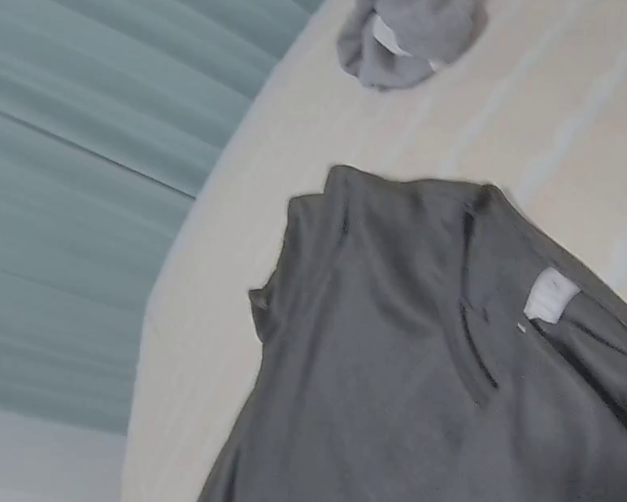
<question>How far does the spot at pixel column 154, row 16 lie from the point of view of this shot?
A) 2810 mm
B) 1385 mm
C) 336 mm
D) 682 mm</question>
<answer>B</answer>
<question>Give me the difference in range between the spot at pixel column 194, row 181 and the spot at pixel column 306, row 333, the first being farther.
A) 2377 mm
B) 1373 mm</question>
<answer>B</answer>
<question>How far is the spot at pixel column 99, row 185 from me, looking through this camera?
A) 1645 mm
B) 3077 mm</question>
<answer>A</answer>
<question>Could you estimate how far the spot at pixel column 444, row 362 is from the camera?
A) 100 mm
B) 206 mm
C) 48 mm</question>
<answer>B</answer>
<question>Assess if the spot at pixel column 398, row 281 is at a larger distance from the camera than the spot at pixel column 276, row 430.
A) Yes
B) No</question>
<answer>B</answer>
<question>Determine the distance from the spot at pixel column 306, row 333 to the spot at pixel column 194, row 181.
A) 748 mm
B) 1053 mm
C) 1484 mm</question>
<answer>C</answer>
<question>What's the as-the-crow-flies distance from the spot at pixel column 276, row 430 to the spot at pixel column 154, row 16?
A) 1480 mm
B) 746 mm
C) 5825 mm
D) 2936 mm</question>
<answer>A</answer>
